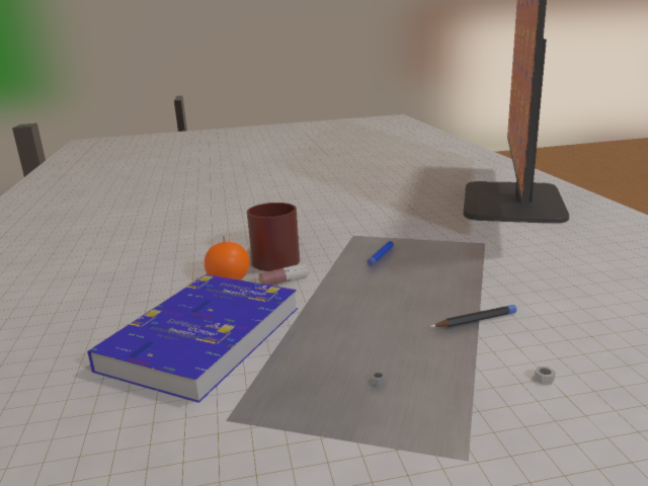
The estimated distance from point (468, 211) to the monitor @ (504, 194) is 4.8 inches.
The distance between the lens and point (183, 207) is 43.0 inches.
Seen from the camera, the monitor @ (504, 194) lies at a depth of 40.7 inches.
The z-distance from the camera to the pencil @ (477, 316) is 24.4 inches.
